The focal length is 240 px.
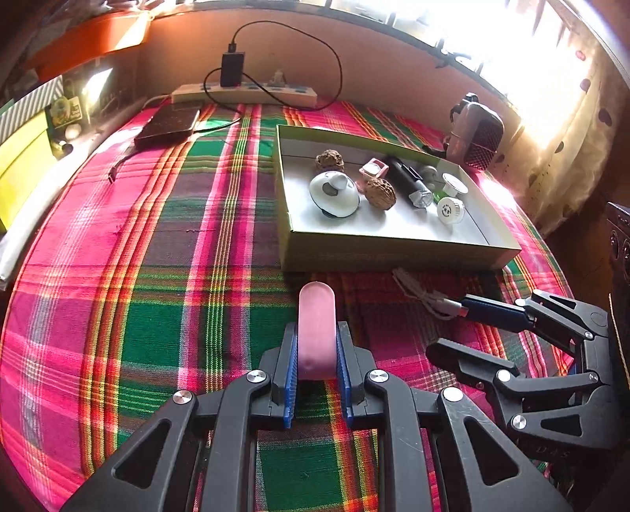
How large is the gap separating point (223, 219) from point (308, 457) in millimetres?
158

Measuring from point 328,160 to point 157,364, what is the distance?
194mm

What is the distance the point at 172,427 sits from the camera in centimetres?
5.0

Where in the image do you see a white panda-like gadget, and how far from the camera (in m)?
(334, 194), 0.176 m

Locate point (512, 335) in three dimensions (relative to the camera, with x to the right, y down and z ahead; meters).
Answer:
(0.181, 0.062, 0.161)

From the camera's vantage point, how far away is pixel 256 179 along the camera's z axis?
0.20 metres

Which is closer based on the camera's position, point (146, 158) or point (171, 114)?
point (146, 158)

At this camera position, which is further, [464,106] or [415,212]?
[464,106]

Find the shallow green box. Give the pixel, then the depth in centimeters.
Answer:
(386, 254), 14.6 centimeters

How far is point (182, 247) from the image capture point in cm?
14.3

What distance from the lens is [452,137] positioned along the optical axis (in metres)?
0.32

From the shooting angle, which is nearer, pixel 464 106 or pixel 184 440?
pixel 184 440

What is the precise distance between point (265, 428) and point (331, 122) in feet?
1.24

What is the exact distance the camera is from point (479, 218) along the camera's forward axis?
9.43 inches

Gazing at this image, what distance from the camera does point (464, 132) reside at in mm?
296

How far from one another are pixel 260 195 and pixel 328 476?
7.65 inches

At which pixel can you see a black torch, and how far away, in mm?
[408, 181], 220 mm

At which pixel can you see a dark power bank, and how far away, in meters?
(169, 126), 0.215 meters

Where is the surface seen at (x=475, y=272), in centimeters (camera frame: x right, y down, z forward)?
(15.2, 0.4, 19.3)

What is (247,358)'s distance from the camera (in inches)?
4.50

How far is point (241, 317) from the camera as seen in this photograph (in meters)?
0.13

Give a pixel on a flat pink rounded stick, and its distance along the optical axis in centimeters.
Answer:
(317, 327), 10.8 centimeters

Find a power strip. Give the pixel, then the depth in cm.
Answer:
[244, 95], 31.4 cm
